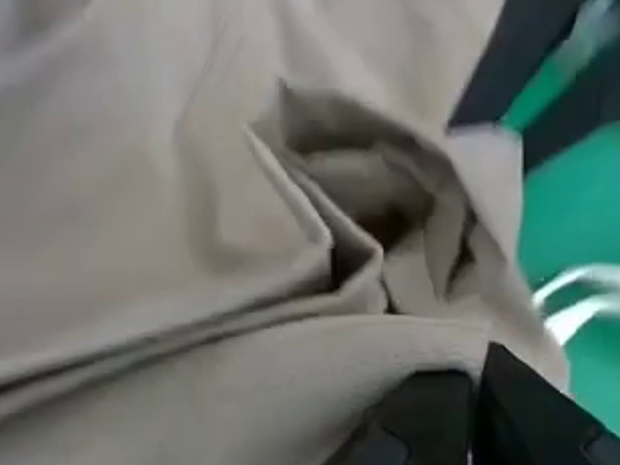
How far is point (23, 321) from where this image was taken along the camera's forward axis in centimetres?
22.6

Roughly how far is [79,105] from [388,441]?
0.23m

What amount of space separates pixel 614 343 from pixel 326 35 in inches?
9.72

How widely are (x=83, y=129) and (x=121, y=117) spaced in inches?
0.61

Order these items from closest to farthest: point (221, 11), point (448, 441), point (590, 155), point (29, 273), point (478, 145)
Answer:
point (448, 441) → point (478, 145) → point (29, 273) → point (221, 11) → point (590, 155)

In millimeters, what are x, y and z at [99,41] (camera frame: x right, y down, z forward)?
(-85, -79, 283)

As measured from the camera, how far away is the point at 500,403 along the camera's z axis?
78mm

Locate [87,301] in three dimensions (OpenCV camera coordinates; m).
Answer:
(-0.076, 0.024, 0.235)

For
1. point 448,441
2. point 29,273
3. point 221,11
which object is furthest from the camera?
point 221,11

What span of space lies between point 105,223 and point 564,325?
0.812ft

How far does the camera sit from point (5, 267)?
23.6 centimetres

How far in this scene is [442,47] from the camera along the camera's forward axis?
0.38m

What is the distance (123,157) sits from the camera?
0.870ft

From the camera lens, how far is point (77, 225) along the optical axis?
0.819ft

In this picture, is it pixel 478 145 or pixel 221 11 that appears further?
pixel 221 11

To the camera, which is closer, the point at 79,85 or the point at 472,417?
the point at 472,417

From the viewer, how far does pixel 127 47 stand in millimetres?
288

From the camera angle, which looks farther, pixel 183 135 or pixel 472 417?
pixel 183 135

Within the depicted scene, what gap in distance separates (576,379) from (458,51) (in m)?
0.20

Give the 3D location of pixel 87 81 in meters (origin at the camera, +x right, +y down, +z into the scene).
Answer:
(-0.088, -0.060, 0.274)

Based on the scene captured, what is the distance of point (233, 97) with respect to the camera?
300 mm

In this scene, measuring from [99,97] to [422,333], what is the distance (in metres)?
0.21

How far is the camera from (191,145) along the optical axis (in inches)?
10.95
